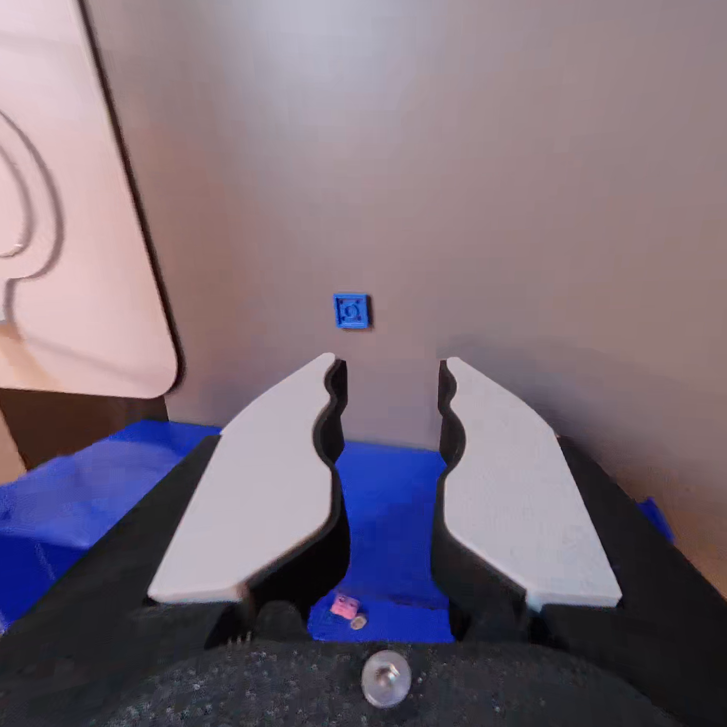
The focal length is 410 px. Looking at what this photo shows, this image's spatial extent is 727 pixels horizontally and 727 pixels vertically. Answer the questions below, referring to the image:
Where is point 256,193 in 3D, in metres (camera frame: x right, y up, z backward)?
(-0.047, 0.076, -0.198)

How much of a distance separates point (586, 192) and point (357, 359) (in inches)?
4.80

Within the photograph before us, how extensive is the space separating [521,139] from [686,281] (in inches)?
3.36

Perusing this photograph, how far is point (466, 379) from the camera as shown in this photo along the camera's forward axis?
0.365ft

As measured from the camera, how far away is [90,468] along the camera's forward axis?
0.209 metres

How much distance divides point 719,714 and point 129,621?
7.6 cm

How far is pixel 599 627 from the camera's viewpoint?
2.09 inches

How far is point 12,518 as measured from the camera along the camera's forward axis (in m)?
0.174

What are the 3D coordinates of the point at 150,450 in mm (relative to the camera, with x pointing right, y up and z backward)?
(-111, -47, -227)

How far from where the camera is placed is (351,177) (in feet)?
0.598

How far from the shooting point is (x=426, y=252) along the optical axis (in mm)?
184

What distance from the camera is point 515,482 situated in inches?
3.07

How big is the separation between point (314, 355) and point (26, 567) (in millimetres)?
176

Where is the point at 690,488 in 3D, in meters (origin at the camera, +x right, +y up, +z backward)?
(0.160, -0.061, -0.186)

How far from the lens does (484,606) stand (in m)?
0.064

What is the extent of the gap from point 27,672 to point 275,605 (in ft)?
0.099

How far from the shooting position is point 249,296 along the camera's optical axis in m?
0.218
